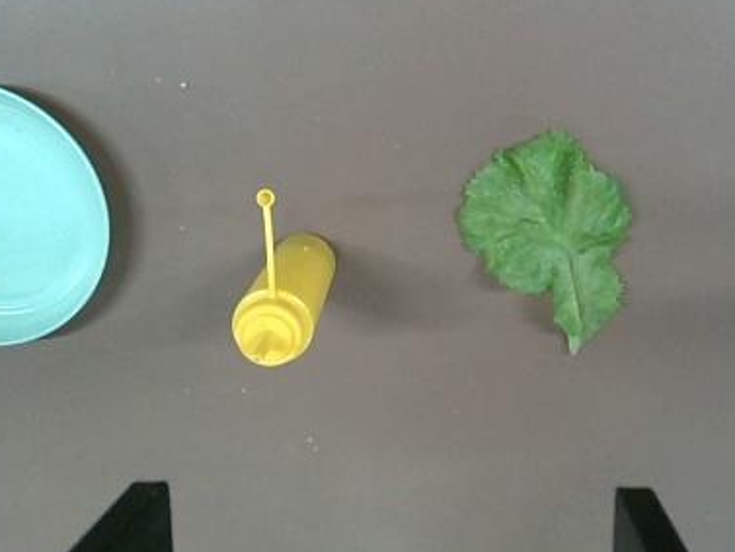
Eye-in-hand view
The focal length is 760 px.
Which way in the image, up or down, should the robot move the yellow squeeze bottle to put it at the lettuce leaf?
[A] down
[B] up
B
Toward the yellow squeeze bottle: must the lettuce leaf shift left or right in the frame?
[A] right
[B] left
B
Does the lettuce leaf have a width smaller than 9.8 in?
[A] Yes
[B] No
A
